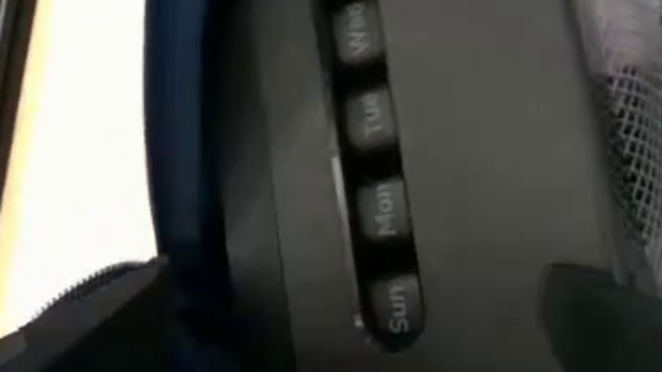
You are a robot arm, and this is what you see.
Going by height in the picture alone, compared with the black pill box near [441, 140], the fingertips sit lower.
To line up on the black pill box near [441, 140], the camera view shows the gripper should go up.
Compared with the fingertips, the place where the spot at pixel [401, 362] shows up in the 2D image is lower.
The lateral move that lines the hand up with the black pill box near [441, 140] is 2 cm right.
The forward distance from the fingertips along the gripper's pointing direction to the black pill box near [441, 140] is 2 cm.
